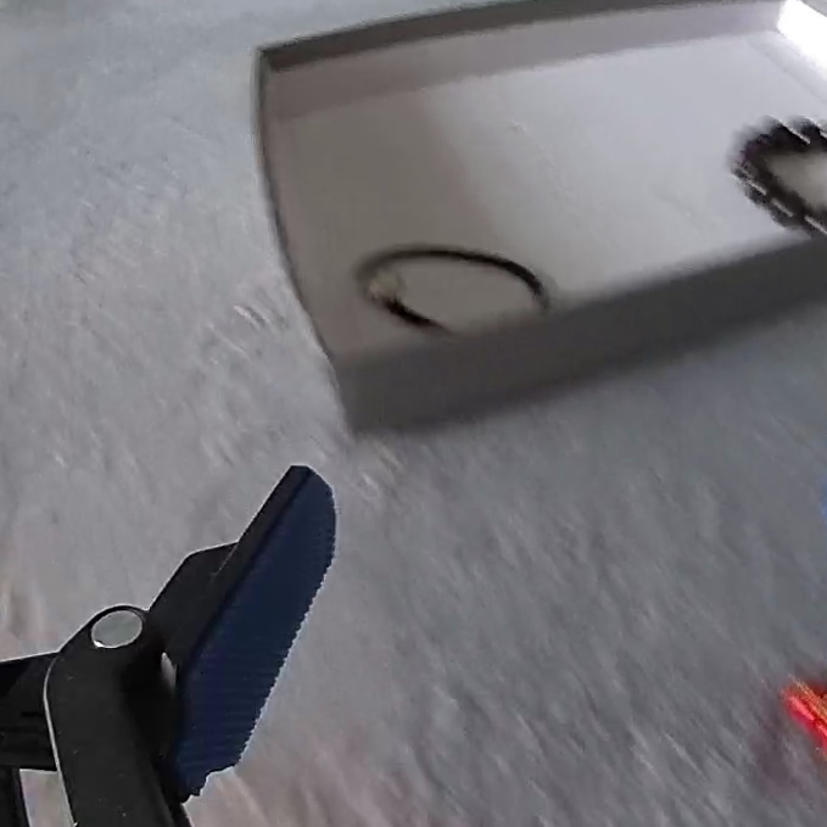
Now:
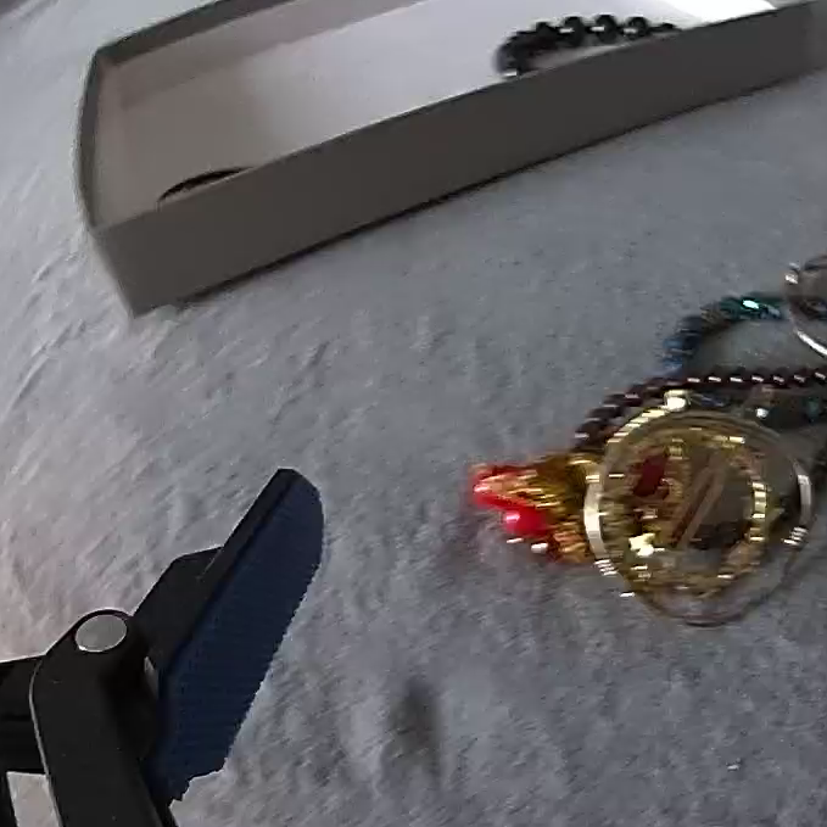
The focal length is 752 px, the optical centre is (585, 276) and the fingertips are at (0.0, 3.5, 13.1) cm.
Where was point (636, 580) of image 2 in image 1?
out of view
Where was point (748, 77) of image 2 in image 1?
out of view
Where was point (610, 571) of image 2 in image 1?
out of view
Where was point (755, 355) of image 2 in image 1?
out of view
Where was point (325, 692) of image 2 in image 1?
out of view
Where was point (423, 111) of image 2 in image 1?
[716, 270]
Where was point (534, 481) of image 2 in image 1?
out of view
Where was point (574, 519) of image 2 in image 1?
out of view
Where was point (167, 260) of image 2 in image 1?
[413, 396]
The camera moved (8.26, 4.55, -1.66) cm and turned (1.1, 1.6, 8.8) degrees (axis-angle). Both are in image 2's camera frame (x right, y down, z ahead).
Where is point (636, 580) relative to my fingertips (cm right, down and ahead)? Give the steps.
Match in image 1: out of view, so can't triangulate
Estimated depth ~ 14.4 cm
Right of the camera ~ 1.0 cm
Down from the camera ~ 6.2 cm
From the fingertips = (right, down, depth) - fingertips = (1.0, 6.2, 14.4) - (0.0, 3.5, 13.1) = (1.0, 2.7, 1.3) cm
Is that point where the fingertips would close? no
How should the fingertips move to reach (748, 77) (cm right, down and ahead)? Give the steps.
Match in image 1: out of view, so can't triangulate
Estimated depth ~ 29.9 cm
Right of the camera ~ 6.7 cm
Down from the camera ~ -8.3 cm
From the fingertips = (right, down, depth) - fingertips = (6.7, -8.3, 29.9) - (0.0, 3.5, 13.1) = (6.7, -11.8, 16.8) cm
Is that point where the fingertips would close? no
